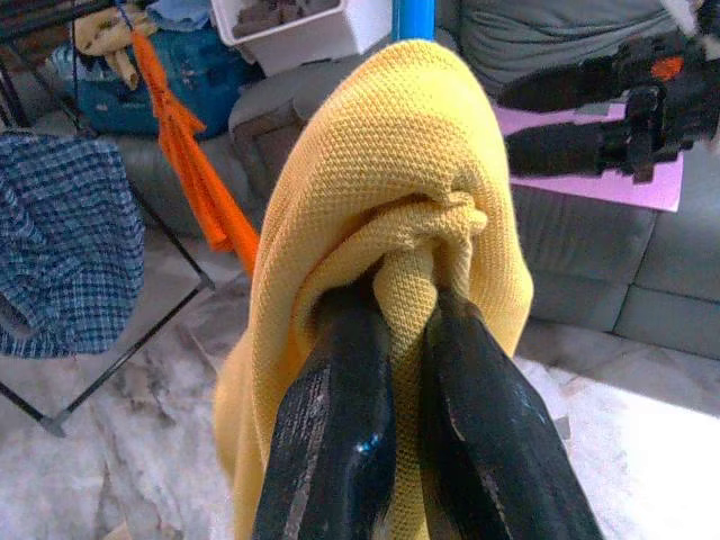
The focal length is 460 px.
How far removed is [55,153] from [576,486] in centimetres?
71.3

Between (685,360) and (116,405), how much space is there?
123.6cm

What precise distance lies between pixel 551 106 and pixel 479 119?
25.2cm

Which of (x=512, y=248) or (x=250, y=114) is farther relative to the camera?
(x=250, y=114)

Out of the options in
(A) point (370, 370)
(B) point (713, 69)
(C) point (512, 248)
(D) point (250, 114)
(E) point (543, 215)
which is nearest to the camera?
(A) point (370, 370)

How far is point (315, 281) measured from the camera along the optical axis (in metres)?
0.082

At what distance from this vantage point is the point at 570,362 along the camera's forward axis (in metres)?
0.956

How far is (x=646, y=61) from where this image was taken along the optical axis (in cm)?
23.3

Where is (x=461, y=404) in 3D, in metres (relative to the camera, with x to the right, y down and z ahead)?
(0.013, 0.018, 0.061)

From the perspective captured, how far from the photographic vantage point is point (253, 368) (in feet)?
0.309

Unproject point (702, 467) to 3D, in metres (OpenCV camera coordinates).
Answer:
(0.601, 0.353, 0.787)

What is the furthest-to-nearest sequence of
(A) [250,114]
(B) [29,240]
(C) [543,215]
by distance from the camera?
(A) [250,114], (C) [543,215], (B) [29,240]

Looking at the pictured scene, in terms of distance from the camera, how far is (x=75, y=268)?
683mm

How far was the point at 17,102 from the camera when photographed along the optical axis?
113.6 centimetres

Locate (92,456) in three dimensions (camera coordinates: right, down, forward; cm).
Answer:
(-56.3, 39.4, 93.4)

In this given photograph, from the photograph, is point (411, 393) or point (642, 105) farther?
point (642, 105)

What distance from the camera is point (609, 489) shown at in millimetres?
777

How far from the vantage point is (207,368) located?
41.89 inches

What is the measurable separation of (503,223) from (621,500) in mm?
898

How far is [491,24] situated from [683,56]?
40.59 inches

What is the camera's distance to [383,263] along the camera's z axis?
7.8cm

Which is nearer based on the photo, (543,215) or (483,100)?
(483,100)

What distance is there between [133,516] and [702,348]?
1.139 meters
